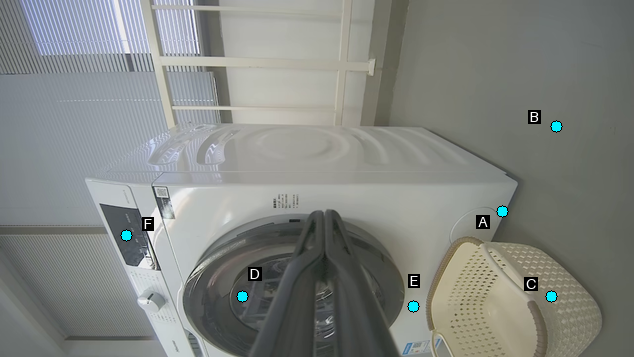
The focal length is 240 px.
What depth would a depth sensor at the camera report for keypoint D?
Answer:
Its depth is about 51.2 cm.
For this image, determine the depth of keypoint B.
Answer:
I'd say 37.7 cm.
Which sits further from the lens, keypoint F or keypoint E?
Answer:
I think keypoint E.
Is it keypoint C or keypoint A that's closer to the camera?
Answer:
That would be keypoint C.
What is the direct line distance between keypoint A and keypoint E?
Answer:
I get 30.3 cm.
